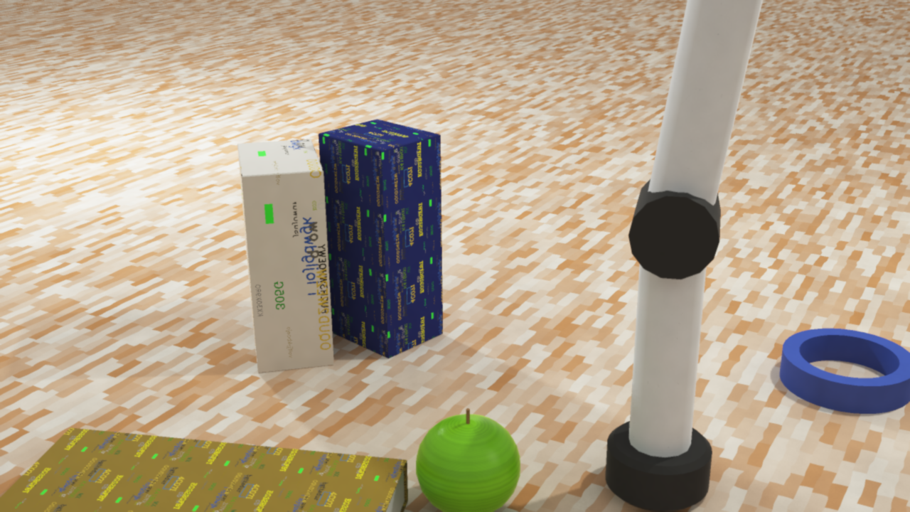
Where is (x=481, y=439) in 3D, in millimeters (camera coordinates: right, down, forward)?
(17, 116, 659)

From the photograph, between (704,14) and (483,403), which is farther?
(483,403)

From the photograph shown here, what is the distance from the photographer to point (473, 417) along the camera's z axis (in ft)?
2.228

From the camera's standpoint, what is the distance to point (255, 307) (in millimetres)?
848

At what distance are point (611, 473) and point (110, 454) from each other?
1.094ft

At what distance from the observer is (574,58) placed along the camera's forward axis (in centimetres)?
212.5

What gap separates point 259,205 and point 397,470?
10.04 inches

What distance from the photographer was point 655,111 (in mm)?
1706

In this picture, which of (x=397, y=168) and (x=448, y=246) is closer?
(x=397, y=168)

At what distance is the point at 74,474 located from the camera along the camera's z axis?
0.674 metres

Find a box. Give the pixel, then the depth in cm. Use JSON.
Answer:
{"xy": [384, 234], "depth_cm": 85.1}

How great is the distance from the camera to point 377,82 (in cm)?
192.3

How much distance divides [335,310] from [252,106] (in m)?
0.913

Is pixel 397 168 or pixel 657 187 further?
pixel 397 168

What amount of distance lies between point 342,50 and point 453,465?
1.694 meters

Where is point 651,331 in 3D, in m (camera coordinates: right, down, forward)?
(0.123, 0.047, 0.656)

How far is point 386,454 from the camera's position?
0.753 metres

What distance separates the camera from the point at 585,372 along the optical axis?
868 millimetres
